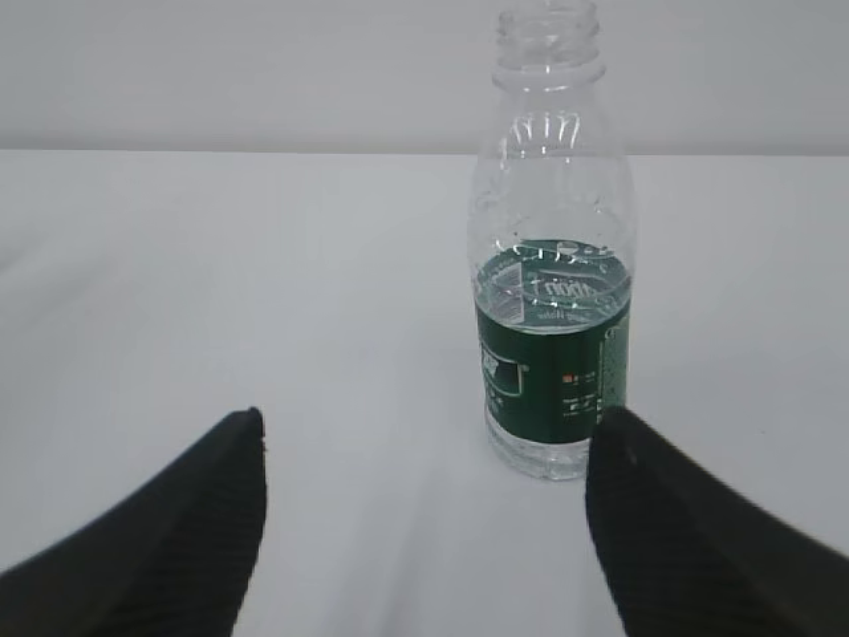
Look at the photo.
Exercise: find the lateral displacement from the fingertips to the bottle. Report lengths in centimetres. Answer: Maybe 4.4 cm to the right.
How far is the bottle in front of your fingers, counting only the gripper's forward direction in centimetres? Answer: Looks like 9.7 cm.
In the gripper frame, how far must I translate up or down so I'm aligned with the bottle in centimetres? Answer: I'd say 0.9 cm up.
